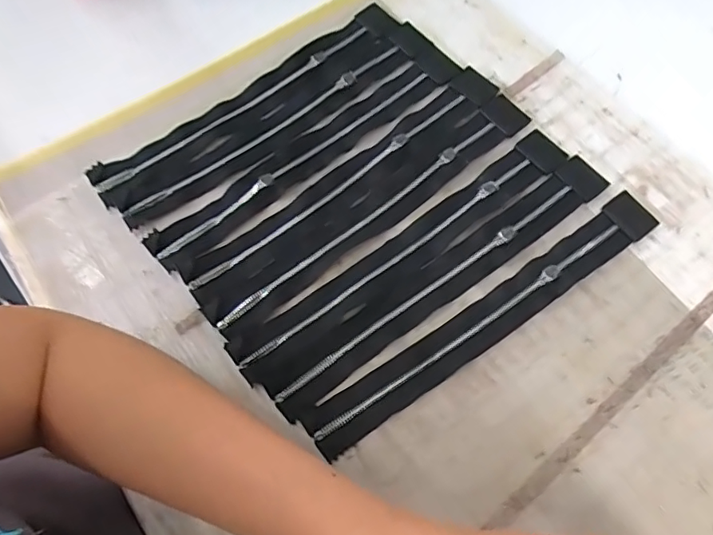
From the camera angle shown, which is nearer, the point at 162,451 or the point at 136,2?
the point at 162,451

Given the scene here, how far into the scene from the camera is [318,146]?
425 mm

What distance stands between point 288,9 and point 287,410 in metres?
0.443

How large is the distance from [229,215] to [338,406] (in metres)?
0.164

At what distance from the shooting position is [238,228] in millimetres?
399

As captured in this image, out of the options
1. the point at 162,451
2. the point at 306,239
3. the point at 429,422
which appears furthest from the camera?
the point at 306,239

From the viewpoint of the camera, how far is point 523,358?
36.1 cm

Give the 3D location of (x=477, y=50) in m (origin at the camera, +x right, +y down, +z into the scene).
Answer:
(0.104, -0.187, 0.459)

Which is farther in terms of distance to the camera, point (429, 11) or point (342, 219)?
point (429, 11)

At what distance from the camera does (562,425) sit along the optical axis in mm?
343

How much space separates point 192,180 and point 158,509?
0.233 metres

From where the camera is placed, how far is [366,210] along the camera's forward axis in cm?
40.4

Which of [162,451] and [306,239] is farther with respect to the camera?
[306,239]

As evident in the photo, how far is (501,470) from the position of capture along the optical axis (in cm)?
33.4

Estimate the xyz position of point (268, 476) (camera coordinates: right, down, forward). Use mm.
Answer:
(-39, 94, 239)

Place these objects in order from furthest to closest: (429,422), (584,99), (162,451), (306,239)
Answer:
(584,99) > (306,239) > (429,422) > (162,451)

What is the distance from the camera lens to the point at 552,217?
0.400 meters

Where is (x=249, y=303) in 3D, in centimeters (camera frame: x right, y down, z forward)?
(-7.4, 2.5, 37.1)

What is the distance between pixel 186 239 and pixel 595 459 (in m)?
0.313

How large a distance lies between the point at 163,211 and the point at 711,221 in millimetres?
410

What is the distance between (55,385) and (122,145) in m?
0.219

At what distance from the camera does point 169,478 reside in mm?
255

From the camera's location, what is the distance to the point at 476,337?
36.5 centimetres
